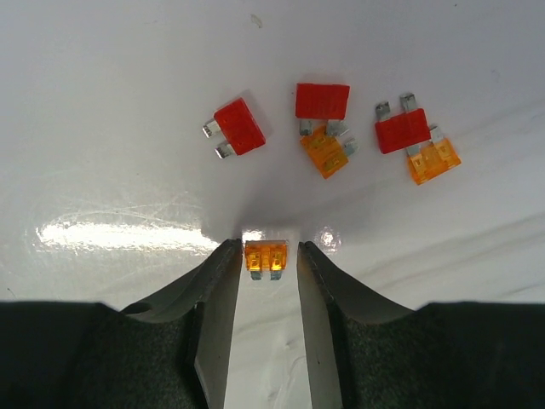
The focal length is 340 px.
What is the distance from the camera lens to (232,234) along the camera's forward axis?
0.487 ft

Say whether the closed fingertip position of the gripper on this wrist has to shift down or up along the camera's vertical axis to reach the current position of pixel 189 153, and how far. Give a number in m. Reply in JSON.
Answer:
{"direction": "up", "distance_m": 0.039}

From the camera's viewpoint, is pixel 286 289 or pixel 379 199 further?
pixel 286 289

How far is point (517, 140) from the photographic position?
13.4cm

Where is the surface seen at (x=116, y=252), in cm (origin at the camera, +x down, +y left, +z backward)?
(2.1, 7.2, -15.0)

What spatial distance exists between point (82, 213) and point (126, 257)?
27mm

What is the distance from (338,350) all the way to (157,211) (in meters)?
0.10

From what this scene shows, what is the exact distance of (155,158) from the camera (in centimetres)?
13.1

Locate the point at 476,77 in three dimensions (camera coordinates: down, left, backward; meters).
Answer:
(-0.047, -0.074, -0.122)

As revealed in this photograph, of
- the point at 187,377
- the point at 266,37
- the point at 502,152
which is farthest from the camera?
the point at 502,152

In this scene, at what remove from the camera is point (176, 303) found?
0.249ft

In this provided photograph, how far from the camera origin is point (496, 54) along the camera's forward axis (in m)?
0.12

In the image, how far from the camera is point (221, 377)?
99mm

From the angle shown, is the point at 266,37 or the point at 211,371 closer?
the point at 211,371

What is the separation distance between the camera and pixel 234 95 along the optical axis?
121 mm

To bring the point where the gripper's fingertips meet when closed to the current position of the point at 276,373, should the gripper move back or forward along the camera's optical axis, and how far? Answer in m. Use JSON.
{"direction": "forward", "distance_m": 0.045}

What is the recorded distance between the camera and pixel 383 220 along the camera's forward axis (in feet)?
0.49

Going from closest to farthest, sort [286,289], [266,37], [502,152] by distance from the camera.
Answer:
[266,37] < [502,152] < [286,289]

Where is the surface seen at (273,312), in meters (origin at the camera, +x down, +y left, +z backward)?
(0.054, 0.001, -0.171)

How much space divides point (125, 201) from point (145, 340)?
0.11 meters

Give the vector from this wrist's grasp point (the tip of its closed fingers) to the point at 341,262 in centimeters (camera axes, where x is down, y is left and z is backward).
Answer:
(0.8, -3.7, -0.9)

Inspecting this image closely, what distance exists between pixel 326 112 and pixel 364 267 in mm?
78

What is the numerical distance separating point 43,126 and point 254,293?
113 millimetres

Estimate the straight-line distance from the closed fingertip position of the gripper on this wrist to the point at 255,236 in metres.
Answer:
0.006

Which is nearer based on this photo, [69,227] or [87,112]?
[87,112]

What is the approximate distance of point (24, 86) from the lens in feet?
0.38

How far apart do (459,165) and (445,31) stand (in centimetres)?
5.3
